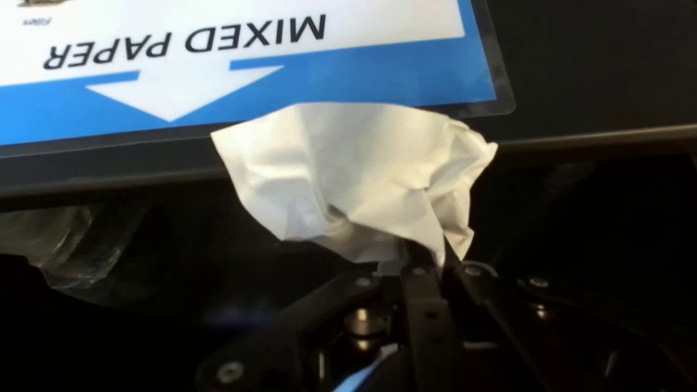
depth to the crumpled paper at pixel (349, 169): 14.8 centimeters.
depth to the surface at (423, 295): 10.6 centimeters.
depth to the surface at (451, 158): 15.1 centimeters.
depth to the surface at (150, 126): 17.8 centimeters.
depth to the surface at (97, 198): 17.9 centimeters.
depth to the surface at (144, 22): 21.3 centimeters.
